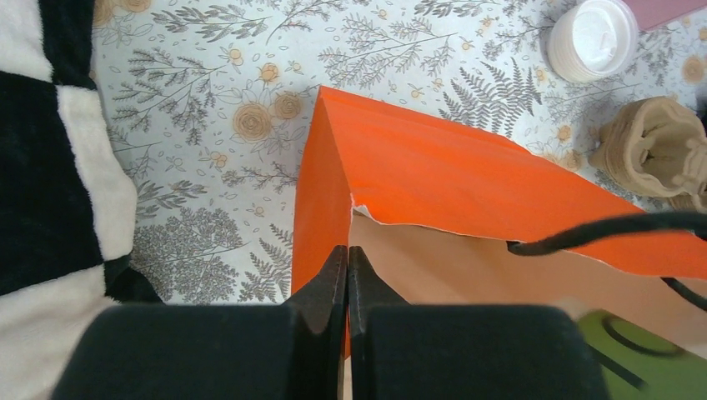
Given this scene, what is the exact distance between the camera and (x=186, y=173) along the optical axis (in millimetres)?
365

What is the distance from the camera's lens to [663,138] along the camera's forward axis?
17.49 inches

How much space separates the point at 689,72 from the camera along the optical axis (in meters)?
0.505

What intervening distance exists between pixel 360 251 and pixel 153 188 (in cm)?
30.5

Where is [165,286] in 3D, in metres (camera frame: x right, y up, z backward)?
(-0.195, -0.085, -0.365)

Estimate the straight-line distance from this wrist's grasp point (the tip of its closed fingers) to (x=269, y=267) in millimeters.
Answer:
260

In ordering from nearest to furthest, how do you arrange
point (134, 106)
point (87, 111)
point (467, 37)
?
point (87, 111)
point (134, 106)
point (467, 37)

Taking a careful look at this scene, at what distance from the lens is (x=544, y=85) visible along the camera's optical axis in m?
0.454

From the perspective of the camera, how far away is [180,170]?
0.364 metres

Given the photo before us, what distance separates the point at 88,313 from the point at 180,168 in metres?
0.154

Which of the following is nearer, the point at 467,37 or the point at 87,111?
the point at 87,111

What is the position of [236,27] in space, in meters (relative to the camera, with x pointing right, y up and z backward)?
(-0.123, 0.184, -0.370)

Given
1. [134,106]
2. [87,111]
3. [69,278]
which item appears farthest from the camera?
[134,106]

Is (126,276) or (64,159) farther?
(126,276)

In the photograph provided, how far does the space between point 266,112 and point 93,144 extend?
157 mm

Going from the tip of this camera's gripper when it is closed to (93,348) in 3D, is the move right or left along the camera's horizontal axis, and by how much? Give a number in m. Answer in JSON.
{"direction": "left", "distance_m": 0.021}

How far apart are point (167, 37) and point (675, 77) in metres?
0.656

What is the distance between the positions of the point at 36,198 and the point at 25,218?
0.60 inches

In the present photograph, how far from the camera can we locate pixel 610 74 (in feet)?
1.394

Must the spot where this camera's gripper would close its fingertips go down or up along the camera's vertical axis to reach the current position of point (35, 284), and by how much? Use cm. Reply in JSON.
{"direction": "down", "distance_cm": 3.5}

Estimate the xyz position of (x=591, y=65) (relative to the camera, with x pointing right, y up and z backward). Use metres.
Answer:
(0.284, 0.166, -0.426)

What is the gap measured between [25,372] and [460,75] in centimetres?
46.7

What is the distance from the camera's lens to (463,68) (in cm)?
42.9

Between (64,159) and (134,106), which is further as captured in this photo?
(134,106)

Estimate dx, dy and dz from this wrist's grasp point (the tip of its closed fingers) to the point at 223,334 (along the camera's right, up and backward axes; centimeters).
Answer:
(-1.0, 0.7, 11.7)

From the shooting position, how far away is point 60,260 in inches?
10.00

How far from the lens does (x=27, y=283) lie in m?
0.232
